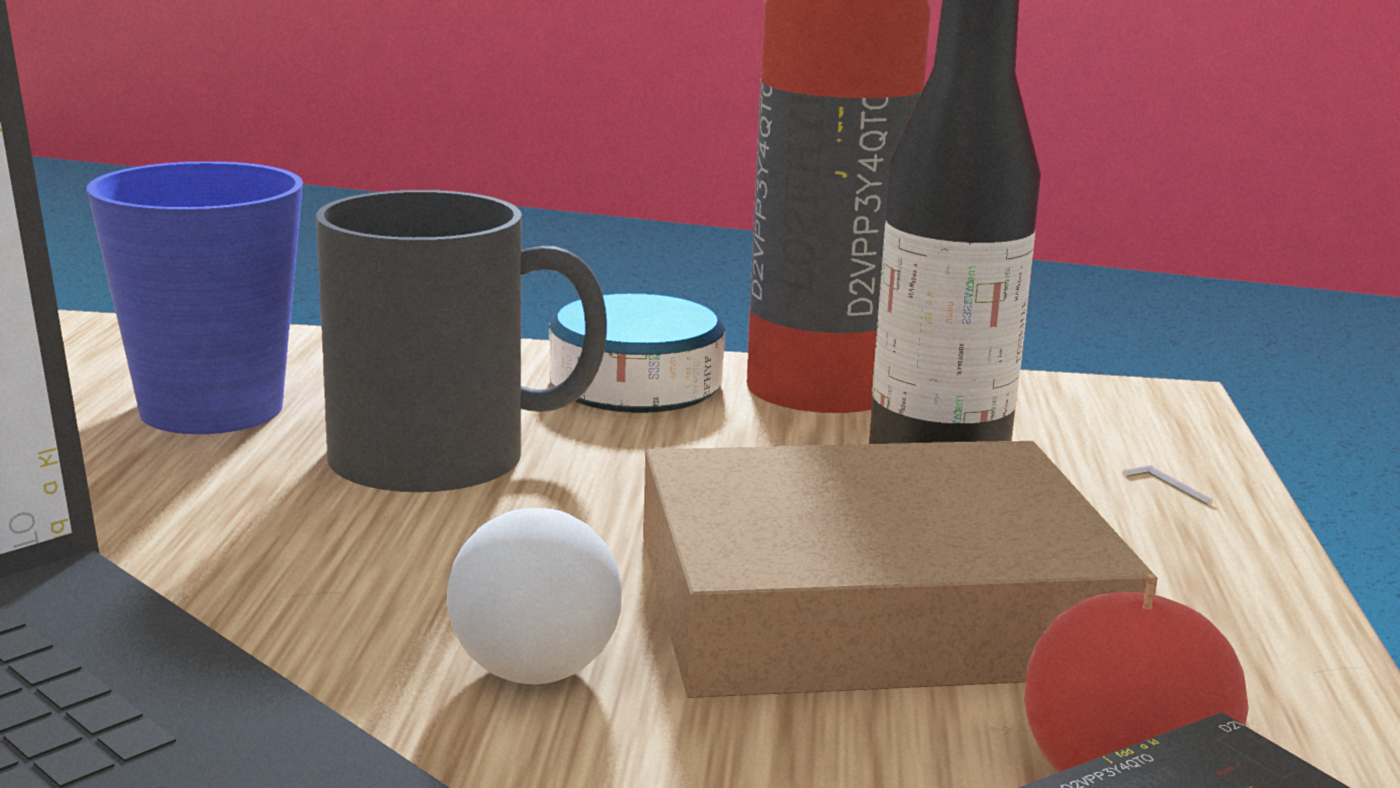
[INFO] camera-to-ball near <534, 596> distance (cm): 51.3
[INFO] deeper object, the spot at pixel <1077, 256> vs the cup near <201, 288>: spot at pixel <1077, 256>
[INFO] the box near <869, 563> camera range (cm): 55.0
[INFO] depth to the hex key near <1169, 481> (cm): 72.1
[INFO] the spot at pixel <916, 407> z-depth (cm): 67.3
